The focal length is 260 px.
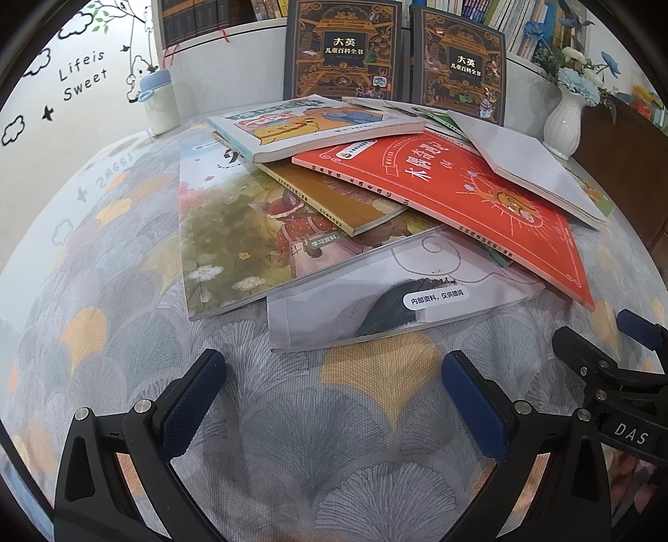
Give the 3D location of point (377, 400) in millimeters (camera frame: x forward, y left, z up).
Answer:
(96, -19, -51)

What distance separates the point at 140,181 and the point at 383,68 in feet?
1.33

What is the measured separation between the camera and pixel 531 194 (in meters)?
0.18

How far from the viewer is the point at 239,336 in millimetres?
114

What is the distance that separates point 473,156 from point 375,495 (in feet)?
0.90

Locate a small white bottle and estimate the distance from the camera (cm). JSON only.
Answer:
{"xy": [161, 104], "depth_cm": 32.0}

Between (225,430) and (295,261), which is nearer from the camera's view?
(225,430)

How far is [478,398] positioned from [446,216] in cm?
9.6

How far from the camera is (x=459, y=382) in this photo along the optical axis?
85 millimetres

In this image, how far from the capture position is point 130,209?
18.3 centimetres

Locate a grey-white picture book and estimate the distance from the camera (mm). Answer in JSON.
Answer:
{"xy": [393, 300], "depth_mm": 118}

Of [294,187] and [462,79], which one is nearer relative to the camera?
[294,187]

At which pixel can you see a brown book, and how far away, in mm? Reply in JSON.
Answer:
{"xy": [334, 200], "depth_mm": 141}

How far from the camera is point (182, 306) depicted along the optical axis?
0.402 feet

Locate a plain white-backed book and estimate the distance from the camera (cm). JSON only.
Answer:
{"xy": [530, 167], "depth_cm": 18.1}

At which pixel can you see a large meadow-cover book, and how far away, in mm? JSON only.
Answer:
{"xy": [234, 234], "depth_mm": 136}

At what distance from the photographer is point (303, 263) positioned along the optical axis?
0.408 feet

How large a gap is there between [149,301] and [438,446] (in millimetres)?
167

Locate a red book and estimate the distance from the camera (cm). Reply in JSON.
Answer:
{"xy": [451, 200], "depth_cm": 14.2}

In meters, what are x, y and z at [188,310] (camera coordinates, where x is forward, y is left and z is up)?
(0.103, 0.065, -0.015)

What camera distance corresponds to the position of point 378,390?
9.9 centimetres

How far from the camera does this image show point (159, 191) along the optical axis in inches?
7.73
